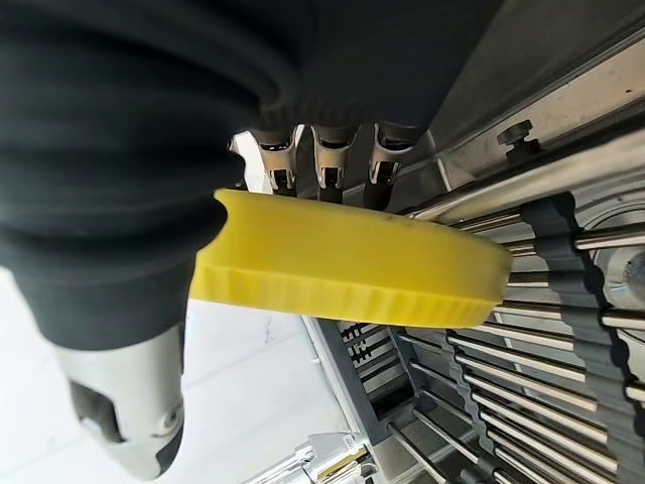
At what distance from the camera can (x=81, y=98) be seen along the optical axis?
0.040 meters

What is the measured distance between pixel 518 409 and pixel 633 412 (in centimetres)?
8.9

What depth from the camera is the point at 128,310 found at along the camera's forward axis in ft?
0.192

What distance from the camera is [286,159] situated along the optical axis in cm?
15.8

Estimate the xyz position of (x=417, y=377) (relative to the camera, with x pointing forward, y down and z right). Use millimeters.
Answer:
(385, 144, 133)

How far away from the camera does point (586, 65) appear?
0.133m

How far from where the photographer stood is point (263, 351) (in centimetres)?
52.7

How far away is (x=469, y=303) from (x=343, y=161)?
0.293ft

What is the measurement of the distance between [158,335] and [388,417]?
395 mm

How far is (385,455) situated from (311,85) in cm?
44.5

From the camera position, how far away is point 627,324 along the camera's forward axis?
0.125m

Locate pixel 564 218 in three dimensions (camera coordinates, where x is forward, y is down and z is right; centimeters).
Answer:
(13.8, -1.8, 11.1)

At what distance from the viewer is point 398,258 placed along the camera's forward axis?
5.31 inches

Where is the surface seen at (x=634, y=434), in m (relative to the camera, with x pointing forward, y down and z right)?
(0.133, 0.075, 0.141)

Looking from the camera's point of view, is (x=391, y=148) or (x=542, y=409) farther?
(x=542, y=409)

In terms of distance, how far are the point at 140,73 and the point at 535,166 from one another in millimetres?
144

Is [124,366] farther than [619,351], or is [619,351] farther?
[619,351]

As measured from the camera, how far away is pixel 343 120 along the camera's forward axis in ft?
0.287

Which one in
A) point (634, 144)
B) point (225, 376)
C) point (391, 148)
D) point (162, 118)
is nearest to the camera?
point (162, 118)

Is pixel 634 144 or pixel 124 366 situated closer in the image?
pixel 124 366

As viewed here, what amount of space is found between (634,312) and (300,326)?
44.7 cm

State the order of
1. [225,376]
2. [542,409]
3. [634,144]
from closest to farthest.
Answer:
[634,144]
[542,409]
[225,376]

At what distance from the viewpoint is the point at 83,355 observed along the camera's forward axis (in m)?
0.060
